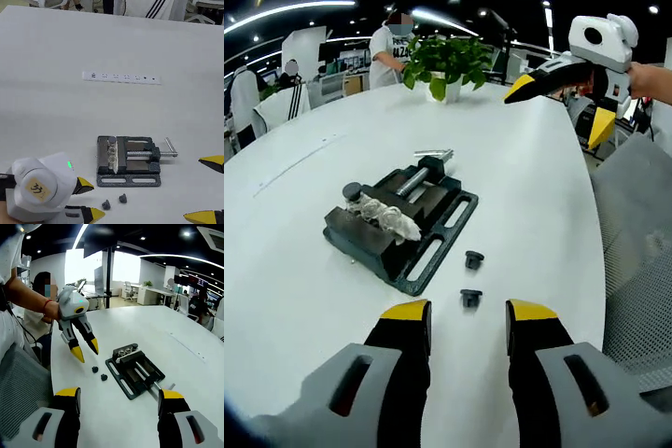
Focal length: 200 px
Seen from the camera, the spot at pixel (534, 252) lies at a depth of 20.3 cm.
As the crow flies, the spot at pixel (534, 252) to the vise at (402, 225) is 14.2 cm.
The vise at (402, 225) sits 16.5 cm from the camera.
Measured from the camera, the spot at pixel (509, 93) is 18.6 cm away.
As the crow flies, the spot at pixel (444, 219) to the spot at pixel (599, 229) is 22.9 cm.
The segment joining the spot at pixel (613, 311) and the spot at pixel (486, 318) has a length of 16.3 cm.
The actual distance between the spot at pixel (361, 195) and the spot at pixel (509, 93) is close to 19.8 cm.
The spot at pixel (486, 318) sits 15.3 cm from the camera.
